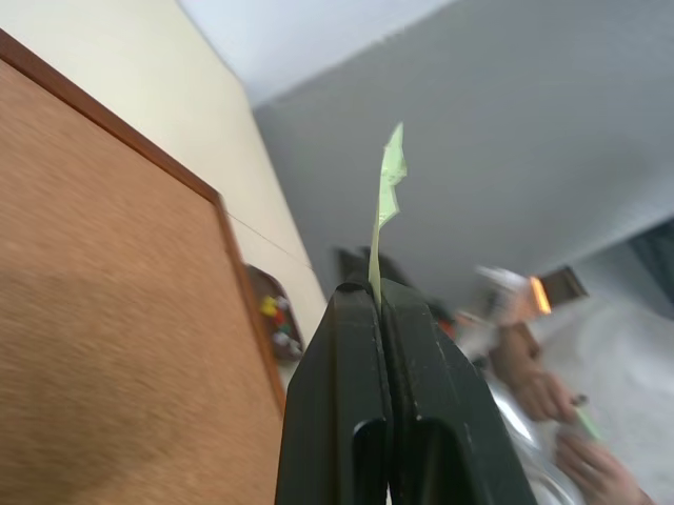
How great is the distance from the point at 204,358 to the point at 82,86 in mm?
185

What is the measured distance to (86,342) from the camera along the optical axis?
0.155 m

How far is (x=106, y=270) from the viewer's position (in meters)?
0.183

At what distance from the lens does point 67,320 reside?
0.499 ft

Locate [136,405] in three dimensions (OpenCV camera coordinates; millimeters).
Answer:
(-80, 59, 164)

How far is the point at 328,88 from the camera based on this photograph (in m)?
0.806

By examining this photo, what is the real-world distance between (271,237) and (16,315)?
0.377 m

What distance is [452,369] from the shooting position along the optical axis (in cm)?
6.4

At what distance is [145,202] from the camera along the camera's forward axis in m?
0.241

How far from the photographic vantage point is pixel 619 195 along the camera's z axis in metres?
0.832

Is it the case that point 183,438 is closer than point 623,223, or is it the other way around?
point 183,438

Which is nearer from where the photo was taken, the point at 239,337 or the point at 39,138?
the point at 39,138

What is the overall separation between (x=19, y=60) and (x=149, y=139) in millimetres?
94

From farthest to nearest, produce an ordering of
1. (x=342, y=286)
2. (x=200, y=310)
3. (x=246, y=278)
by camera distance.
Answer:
(x=246, y=278)
(x=200, y=310)
(x=342, y=286)

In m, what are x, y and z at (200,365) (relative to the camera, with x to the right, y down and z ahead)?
(-0.072, 0.057, 0.219)

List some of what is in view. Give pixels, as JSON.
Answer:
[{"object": "green note", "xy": [388, 195]}]

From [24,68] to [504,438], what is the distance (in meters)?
0.245

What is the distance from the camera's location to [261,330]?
309 millimetres
